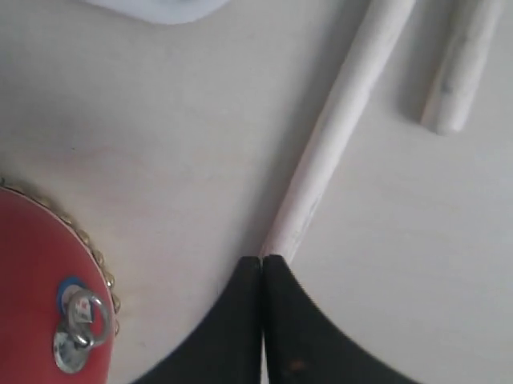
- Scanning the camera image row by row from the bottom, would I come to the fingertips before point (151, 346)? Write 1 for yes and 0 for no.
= 0
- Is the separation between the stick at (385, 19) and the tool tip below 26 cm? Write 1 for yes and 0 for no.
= 1
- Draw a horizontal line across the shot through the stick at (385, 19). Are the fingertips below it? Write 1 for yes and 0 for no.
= 1
